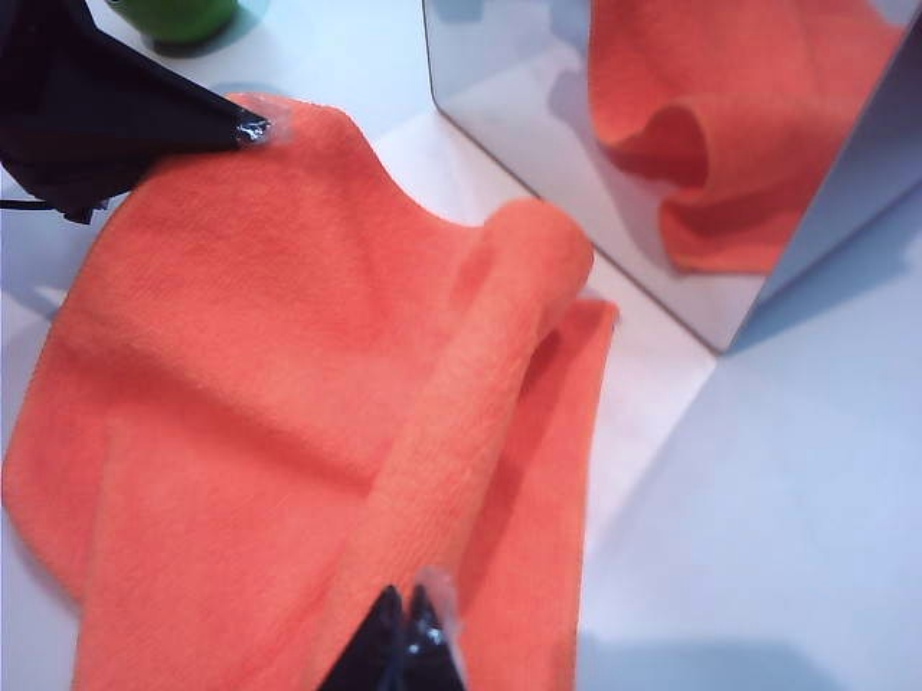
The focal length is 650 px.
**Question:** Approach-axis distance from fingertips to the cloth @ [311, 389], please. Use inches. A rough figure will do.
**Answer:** 6 inches

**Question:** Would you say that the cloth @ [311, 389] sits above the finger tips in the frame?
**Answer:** yes

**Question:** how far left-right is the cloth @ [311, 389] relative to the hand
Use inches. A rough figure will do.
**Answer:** left by 2 inches

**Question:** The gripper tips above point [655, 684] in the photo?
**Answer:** yes

